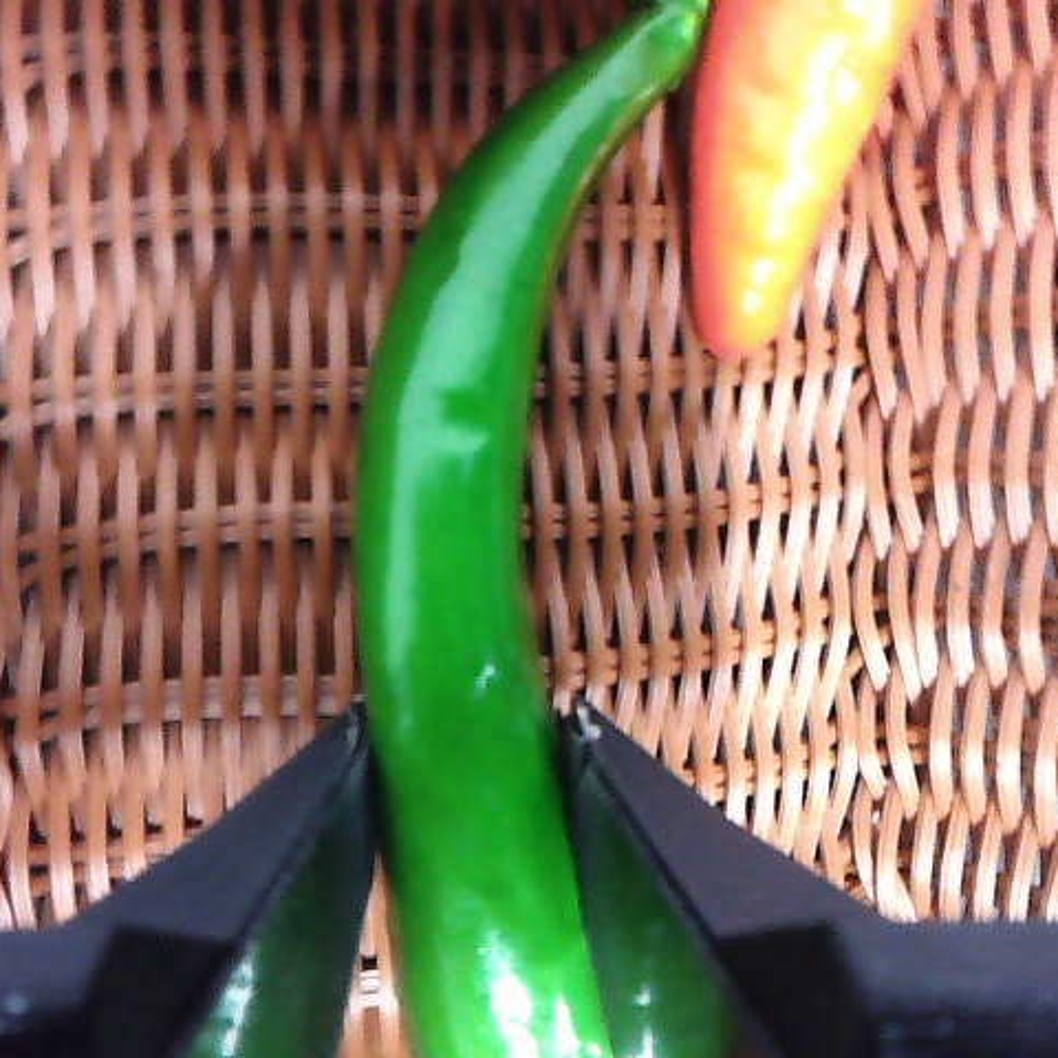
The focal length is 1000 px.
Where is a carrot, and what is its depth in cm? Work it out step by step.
Pixel: (785, 155)
Opposite edges: (693, 119), (842, 186)
Apparent size = √((842 - 693)² + (186 - 119)²) = 163 px
True size ≈ 2.3 cm
Distance from the camera = focal length × true size / apparent size = 1000 × 2.3 / 163 = 14.1 cm
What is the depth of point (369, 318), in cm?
14.8
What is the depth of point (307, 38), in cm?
14.6
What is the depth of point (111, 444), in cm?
14.4
